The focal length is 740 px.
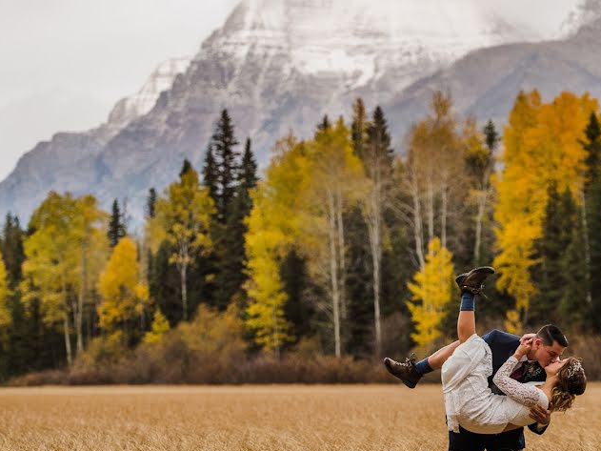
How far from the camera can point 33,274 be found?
175 ft

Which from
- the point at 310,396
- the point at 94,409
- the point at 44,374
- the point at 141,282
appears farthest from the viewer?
the point at 141,282

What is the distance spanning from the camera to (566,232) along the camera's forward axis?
1408 inches

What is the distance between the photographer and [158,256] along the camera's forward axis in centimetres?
5309

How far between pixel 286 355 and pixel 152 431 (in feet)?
82.6

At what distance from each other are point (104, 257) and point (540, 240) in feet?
120

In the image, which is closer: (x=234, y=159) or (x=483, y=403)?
(x=483, y=403)

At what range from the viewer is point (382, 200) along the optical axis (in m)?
40.2

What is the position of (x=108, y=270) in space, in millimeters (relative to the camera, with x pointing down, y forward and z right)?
(3220, 53782, -13776)

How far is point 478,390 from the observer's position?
6.08m

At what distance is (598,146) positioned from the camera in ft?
134

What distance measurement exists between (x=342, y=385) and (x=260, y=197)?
12475 mm

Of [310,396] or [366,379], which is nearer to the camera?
[310,396]

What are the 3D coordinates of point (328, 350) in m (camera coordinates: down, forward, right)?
(6.41, 37.92, 1.42)

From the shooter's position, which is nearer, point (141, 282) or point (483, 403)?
point (483, 403)

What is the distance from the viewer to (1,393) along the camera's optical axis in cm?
3455

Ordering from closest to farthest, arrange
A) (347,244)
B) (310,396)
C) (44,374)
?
(310,396) < (347,244) < (44,374)

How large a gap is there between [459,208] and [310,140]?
1002cm

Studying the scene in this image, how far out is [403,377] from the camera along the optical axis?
21.5ft

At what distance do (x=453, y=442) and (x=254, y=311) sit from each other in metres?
32.2

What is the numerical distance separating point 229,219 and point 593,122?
2352 centimetres

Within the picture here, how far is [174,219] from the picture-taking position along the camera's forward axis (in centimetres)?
5060

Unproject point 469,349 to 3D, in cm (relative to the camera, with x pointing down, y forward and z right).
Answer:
(103, 611, 141)
